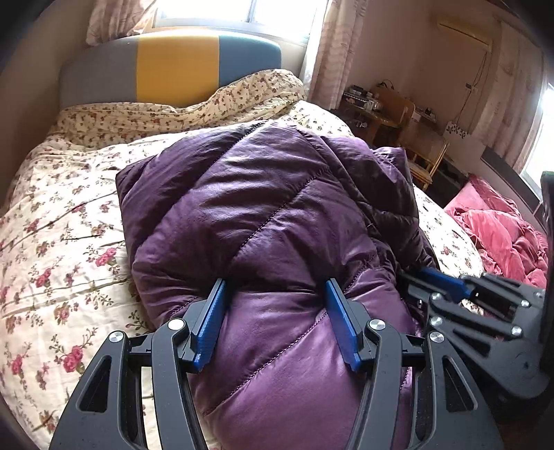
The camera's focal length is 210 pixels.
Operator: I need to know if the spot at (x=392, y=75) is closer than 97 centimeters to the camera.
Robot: no
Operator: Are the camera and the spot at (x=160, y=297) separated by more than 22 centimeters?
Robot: no
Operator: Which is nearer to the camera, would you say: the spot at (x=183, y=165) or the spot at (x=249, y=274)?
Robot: the spot at (x=249, y=274)
